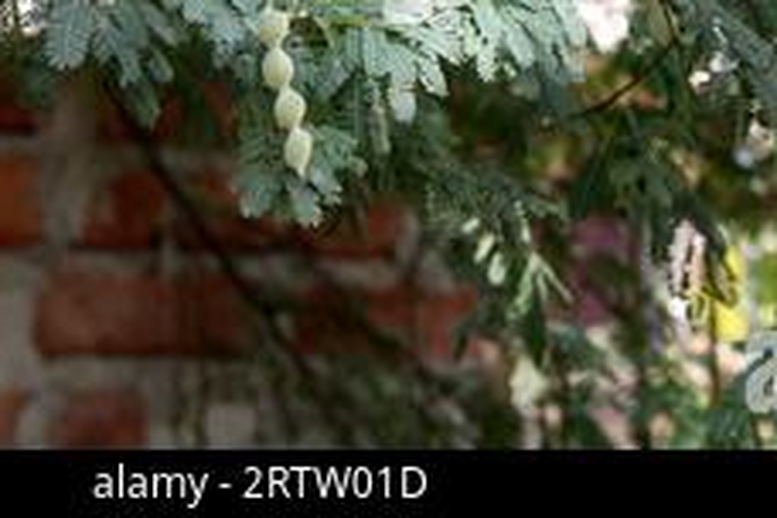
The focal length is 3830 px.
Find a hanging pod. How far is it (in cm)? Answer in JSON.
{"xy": [274, 15], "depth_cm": 164.8}
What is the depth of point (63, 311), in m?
2.38
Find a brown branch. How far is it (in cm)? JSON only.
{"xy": [243, 287], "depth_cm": 242.7}
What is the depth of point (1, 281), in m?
2.36
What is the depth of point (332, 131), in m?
1.67
